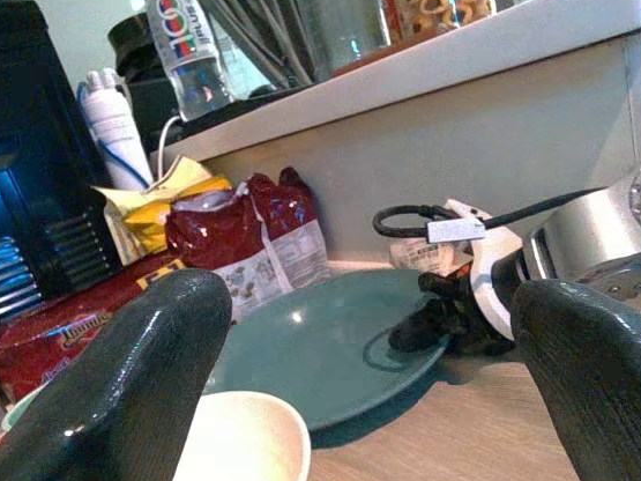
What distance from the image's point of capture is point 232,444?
0.926 feet

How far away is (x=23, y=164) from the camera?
556mm

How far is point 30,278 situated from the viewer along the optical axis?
55.9 centimetres

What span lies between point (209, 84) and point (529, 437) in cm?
63.4

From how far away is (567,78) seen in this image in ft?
1.04

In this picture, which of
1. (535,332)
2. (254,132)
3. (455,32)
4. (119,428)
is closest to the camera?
(119,428)

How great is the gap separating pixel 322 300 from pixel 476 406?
0.728 ft

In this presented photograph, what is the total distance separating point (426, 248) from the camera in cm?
46.1

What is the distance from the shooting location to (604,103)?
306 mm

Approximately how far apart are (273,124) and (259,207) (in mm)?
93

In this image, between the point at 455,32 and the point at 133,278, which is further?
the point at 133,278

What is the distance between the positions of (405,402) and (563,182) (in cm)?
19.8

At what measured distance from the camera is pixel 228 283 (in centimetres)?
47.7

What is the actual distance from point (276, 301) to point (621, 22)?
36.9 centimetres

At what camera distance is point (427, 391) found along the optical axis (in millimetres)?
333

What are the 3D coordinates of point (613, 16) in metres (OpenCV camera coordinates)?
(0.166, -0.126, 0.265)

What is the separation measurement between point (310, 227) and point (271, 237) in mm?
49

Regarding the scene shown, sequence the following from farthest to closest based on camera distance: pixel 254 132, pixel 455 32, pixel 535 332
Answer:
pixel 254 132 > pixel 455 32 > pixel 535 332

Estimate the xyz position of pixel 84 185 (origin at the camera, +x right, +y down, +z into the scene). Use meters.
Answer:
(-0.297, -0.069, 0.600)

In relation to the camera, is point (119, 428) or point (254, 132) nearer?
point (119, 428)

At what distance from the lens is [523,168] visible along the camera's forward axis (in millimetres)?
362

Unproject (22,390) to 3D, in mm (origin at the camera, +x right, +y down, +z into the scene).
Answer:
(-247, 124, 391)

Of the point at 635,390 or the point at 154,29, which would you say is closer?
the point at 635,390
